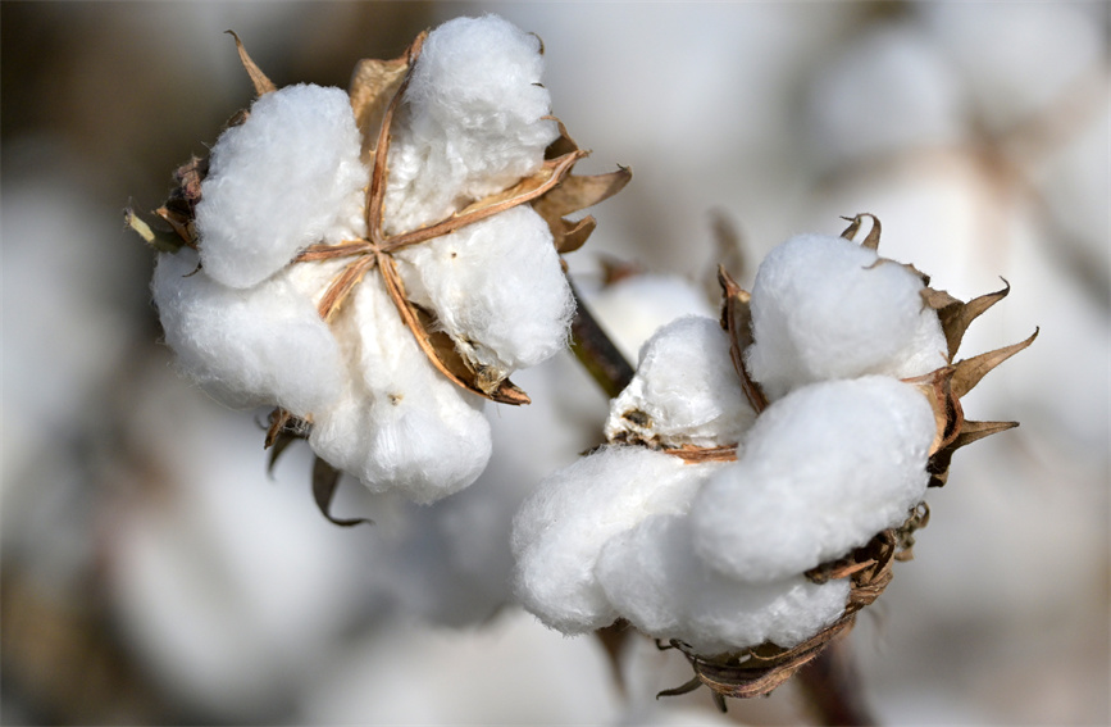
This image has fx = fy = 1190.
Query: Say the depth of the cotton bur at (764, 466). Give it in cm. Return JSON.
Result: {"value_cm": 17.2}
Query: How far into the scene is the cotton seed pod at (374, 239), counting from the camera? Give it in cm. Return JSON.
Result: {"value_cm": 20.9}
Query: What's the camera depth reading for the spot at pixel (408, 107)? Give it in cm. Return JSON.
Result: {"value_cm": 20.9}
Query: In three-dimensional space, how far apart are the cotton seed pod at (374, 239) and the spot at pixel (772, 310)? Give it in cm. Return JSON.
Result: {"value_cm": 7.1}
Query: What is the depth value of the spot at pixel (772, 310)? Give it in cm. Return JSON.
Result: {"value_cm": 18.6}
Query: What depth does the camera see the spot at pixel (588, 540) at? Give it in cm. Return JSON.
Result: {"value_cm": 19.6}
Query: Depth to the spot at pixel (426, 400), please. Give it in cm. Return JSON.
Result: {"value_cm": 20.7}
